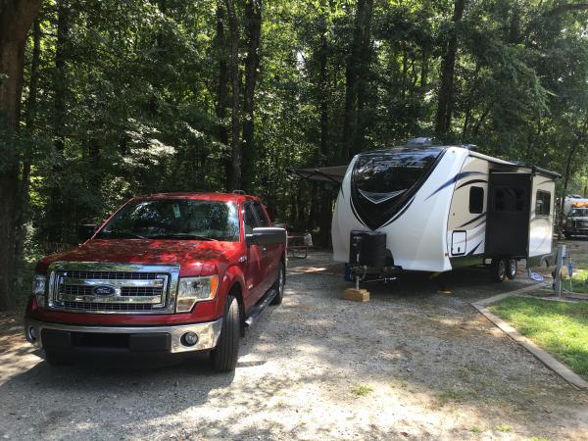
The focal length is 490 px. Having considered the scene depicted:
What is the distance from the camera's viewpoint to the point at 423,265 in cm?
905

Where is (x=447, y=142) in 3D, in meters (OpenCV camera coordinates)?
(5.05, -2.56, 16.02)

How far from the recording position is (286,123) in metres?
23.4

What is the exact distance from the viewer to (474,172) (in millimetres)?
10000

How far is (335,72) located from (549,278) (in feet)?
42.9

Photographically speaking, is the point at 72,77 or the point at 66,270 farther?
the point at 72,77

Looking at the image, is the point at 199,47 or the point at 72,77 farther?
the point at 199,47

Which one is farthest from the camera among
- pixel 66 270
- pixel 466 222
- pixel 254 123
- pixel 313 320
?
pixel 254 123

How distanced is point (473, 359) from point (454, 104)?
15.2 m

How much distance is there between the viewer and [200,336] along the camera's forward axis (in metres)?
4.41

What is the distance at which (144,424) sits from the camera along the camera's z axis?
3.87 m

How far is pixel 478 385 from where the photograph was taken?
4918 mm

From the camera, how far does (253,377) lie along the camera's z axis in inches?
195

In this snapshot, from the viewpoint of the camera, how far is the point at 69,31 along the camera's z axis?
855cm

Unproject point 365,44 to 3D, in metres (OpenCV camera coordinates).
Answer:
(2.75, -6.81, 18.83)

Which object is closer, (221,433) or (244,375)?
(221,433)

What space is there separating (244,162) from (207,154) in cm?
192

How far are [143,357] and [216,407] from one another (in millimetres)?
766

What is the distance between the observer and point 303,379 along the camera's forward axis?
16.2 ft

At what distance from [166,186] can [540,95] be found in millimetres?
12227

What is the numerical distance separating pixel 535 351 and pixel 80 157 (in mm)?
9863

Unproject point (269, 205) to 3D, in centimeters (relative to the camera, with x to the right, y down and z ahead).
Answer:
(-134, -85, 2716)

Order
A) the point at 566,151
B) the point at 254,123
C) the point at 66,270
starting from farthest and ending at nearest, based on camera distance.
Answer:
the point at 566,151 > the point at 254,123 > the point at 66,270
